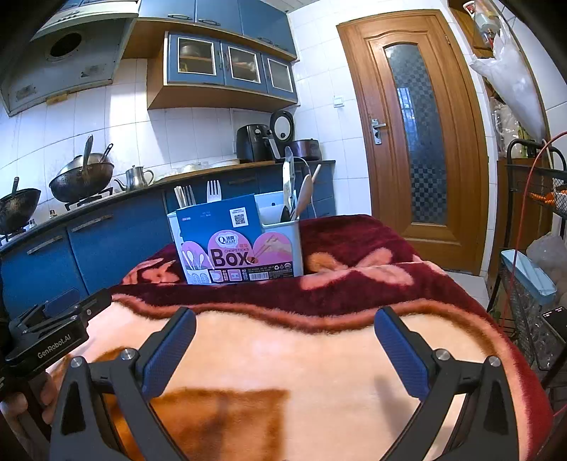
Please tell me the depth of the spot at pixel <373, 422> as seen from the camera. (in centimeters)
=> about 9 cm
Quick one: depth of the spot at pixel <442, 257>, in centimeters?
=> about 121 cm
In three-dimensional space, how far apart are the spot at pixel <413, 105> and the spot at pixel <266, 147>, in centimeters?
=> about 101 cm
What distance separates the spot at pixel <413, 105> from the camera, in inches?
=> about 39 in
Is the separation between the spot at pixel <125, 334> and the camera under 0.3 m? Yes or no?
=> yes
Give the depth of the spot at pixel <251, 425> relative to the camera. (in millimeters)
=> about 102 mm
